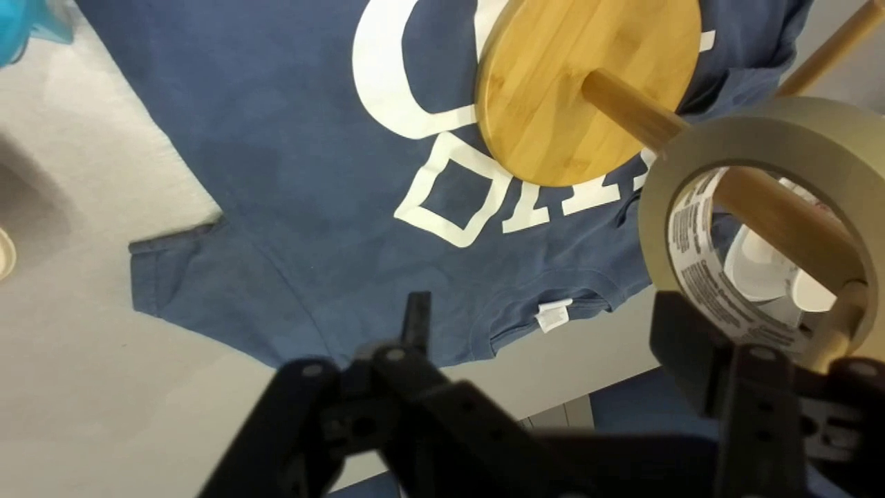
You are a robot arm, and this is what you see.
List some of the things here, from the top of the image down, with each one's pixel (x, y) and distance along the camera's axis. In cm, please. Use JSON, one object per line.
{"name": "beige tape roll", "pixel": [834, 151], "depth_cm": 15.1}
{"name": "blue t-shirt", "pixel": [343, 155], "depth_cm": 33.3}

